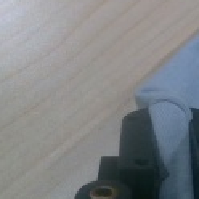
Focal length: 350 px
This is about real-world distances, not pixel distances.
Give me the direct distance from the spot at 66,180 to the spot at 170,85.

4.5 centimetres

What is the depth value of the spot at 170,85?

10.8 centimetres

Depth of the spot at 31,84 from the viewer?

13.4 centimetres

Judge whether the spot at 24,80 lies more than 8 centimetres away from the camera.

yes

